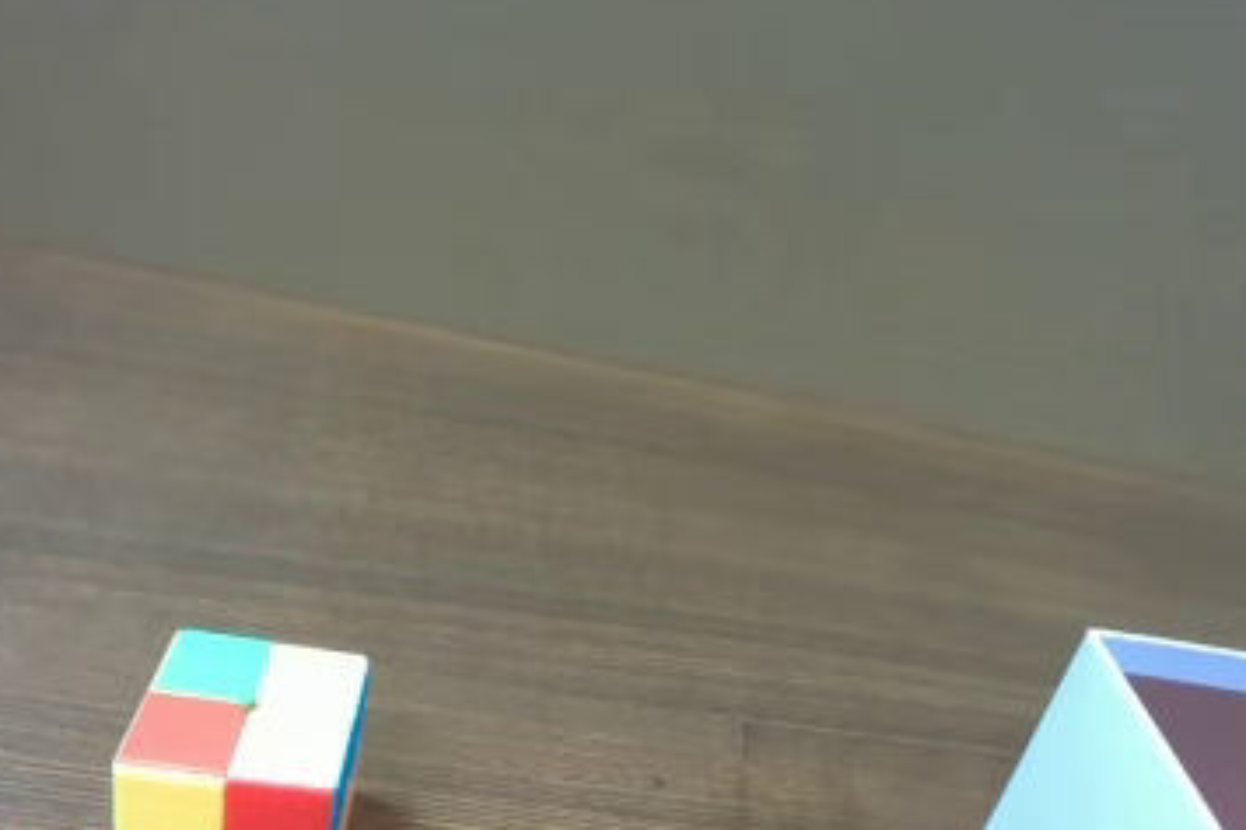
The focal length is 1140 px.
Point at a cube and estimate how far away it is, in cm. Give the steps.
Position in the image: (243, 740)
Edge pixels: (113, 761), (352, 800)
Span in the image = sqrt((352 - 113)^2 + (800 - 761)^2) = 242 px
Actual span ≈ 5.2 cm
Distance = focal length * actual span / span in the image = 1140 * 5.2 / 242 = 24.5 cm
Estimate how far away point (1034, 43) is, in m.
0.540
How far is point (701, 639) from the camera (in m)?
0.425
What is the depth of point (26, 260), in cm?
55.6
